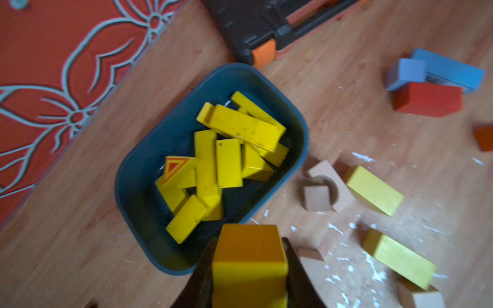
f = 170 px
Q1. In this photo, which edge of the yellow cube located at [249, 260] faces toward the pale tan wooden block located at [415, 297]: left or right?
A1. Right

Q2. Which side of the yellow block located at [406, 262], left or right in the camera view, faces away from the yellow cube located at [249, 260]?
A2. Right

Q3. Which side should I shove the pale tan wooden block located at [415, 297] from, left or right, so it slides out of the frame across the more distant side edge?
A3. Right

